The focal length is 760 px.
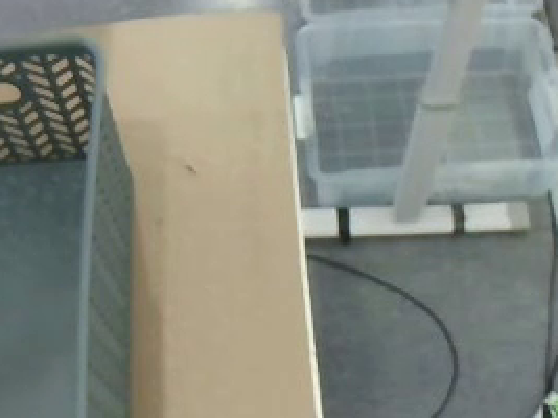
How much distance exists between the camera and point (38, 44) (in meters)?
0.428

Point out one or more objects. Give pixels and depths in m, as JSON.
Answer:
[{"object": "table", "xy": [216, 350], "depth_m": 0.468}]

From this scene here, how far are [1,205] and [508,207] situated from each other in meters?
1.130

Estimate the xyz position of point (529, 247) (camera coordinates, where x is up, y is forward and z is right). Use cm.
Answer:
(-7.4, 143.3, 49.0)

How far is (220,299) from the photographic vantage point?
483mm

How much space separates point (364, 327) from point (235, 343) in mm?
936

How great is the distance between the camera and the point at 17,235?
50.8 cm

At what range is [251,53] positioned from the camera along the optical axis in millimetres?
570

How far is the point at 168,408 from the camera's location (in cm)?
45.4

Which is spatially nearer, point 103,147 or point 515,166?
point 103,147

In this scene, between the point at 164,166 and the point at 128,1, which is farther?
the point at 128,1

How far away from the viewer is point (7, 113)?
48.0 cm

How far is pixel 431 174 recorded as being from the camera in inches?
49.82

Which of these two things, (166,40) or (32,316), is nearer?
(32,316)

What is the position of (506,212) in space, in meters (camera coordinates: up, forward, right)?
(-0.004, 1.439, 0.444)

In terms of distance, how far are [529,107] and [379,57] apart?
342 millimetres

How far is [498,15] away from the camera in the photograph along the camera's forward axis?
1534mm

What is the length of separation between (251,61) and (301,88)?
912mm
